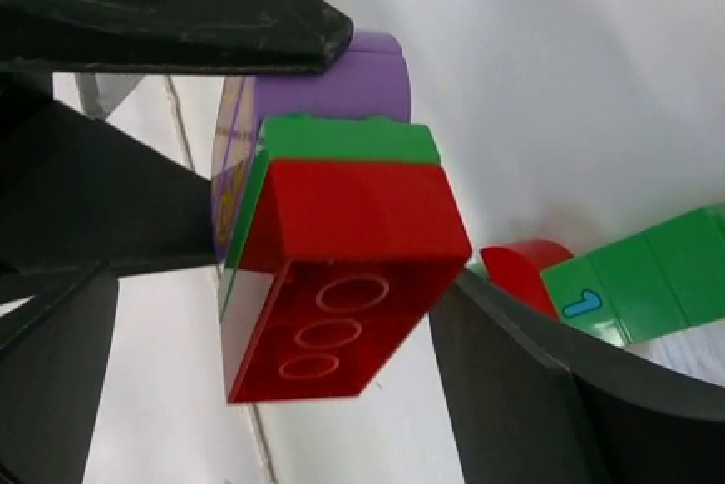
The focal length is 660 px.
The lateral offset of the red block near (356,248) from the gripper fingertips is 14 mm right.
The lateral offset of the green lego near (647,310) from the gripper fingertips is 117 mm right.
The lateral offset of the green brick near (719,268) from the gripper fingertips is 129 mm right.
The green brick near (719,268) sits 186 mm from the camera.
